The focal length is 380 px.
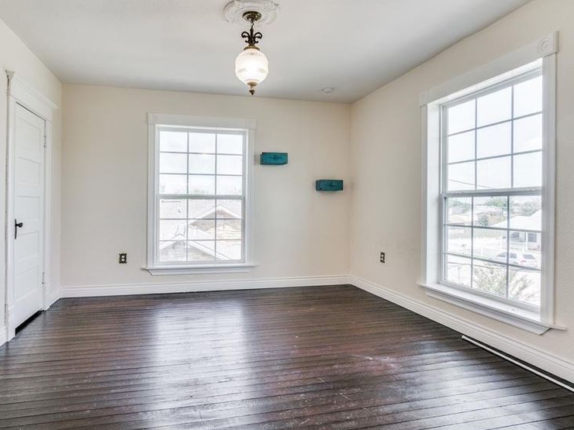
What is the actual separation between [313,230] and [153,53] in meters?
2.87

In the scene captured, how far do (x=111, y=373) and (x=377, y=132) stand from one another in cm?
371

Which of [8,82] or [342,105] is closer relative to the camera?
[8,82]

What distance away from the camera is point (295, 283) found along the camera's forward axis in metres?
5.00

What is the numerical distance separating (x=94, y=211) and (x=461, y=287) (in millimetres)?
3939

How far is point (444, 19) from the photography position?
2895 mm

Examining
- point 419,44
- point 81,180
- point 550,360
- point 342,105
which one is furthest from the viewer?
point 342,105

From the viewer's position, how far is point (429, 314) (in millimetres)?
3710

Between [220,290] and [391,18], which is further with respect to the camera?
[220,290]

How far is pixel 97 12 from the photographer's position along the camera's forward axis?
8.73ft

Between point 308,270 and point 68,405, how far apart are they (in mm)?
3381

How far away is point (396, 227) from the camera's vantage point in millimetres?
4217

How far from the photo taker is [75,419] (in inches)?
76.3

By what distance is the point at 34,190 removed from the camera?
135 inches

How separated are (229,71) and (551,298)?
335cm

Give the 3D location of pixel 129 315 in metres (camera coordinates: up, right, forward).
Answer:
(-0.99, -1.54, 3.60)

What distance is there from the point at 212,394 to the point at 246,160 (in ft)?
10.2

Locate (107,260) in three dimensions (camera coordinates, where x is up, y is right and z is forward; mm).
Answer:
(-539, -2115, 4310)

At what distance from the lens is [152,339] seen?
3014mm

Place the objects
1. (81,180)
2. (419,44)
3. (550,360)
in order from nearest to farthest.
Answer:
(550,360) → (419,44) → (81,180)

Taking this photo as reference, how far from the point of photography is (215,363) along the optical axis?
2621mm

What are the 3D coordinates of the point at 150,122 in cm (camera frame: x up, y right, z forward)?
(110, -164, 439)

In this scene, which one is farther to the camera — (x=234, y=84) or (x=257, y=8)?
(x=234, y=84)
